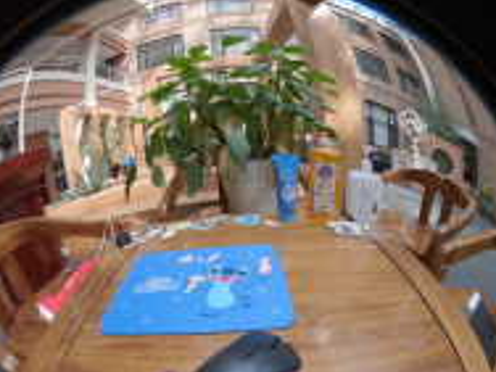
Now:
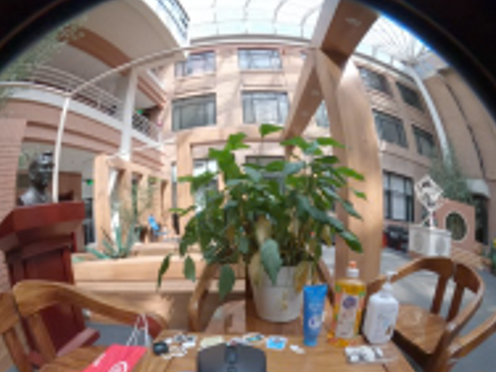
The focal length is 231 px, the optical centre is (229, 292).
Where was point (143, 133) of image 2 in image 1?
[108, 79]
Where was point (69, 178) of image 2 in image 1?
[36, 137]
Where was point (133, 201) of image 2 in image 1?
[102, 142]
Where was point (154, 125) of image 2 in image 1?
[118, 70]
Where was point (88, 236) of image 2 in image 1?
[61, 186]
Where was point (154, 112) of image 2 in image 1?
[118, 59]
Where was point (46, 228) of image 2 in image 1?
[15, 178]
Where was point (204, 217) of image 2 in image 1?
[168, 125]
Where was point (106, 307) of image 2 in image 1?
[75, 225]
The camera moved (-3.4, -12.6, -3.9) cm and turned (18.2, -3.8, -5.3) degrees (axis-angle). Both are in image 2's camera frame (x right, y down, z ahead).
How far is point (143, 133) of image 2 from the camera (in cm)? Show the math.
Same point in image 1: (108, 79)
Lens distortion: too large to triangulate
Depth ≈ 549.5 cm
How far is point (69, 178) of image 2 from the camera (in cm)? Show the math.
Same point in image 1: (36, 137)
Lens distortion: too large to triangulate
Depth ≈ 472.0 cm
